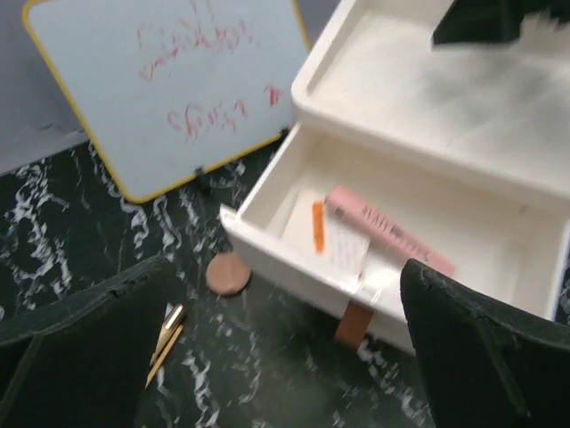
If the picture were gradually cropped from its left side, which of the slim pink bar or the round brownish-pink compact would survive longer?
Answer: the slim pink bar
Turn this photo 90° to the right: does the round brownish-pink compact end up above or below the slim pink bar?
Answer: above
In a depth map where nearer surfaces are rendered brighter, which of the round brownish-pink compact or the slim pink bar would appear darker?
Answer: the round brownish-pink compact
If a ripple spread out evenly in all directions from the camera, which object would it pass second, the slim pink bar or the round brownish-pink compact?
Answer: the round brownish-pink compact
